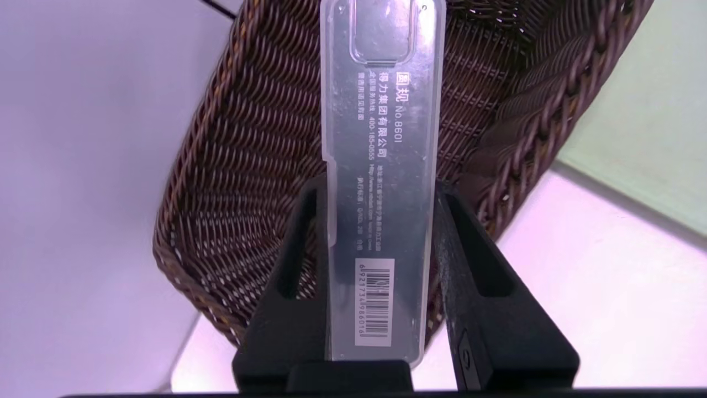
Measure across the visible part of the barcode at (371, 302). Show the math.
True span: about 1.6 cm
Edge pixels: (356, 302), (392, 302)
Span in the image = 392 - 356 = 36 px
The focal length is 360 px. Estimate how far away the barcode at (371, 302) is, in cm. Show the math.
Distance from the camera = focal length * true span / span in the image = 360 * 1.6 / 36 = 16.0 cm
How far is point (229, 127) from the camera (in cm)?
24.8
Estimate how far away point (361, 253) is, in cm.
15.1
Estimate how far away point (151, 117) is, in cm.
22.3
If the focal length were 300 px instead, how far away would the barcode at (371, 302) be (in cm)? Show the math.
Distance from the camera = focal length * true span / span in the image = 300 * 1.6 / 36 = 13.3 cm
